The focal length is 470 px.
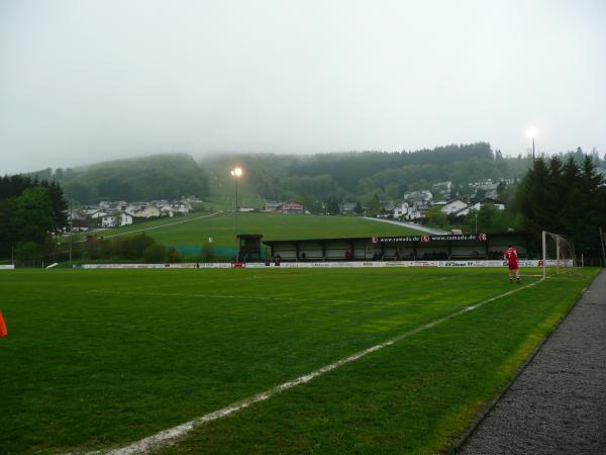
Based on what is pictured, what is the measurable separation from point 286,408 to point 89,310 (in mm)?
12014

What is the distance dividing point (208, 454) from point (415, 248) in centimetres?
6481

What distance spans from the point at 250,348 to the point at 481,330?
16.8ft

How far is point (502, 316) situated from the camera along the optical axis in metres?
12.2

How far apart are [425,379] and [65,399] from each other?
4601 mm

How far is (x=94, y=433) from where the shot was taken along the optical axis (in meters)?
4.59

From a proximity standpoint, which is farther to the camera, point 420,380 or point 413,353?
point 413,353

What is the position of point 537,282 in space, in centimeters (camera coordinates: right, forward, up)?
(1250, 2506, -293)

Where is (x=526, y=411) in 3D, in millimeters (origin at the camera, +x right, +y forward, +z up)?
(2499, 5258, -2047)

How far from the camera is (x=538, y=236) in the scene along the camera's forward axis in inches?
2354

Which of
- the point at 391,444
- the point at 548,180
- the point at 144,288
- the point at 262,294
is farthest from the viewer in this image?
the point at 548,180

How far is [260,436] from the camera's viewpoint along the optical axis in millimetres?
4477

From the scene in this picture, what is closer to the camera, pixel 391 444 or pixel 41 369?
pixel 391 444

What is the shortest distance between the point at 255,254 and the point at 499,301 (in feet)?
189

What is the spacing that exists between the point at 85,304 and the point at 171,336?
8.63 metres

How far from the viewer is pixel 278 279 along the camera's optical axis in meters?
31.9

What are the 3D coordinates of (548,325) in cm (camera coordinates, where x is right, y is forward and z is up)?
(582, 1115, -231)

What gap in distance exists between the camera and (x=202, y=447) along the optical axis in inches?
167

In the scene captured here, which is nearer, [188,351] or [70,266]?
[188,351]

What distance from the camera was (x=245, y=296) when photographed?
1945cm

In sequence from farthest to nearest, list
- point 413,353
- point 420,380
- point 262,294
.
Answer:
point 262,294
point 413,353
point 420,380

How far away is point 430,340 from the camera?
9188mm

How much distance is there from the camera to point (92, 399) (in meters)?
5.66
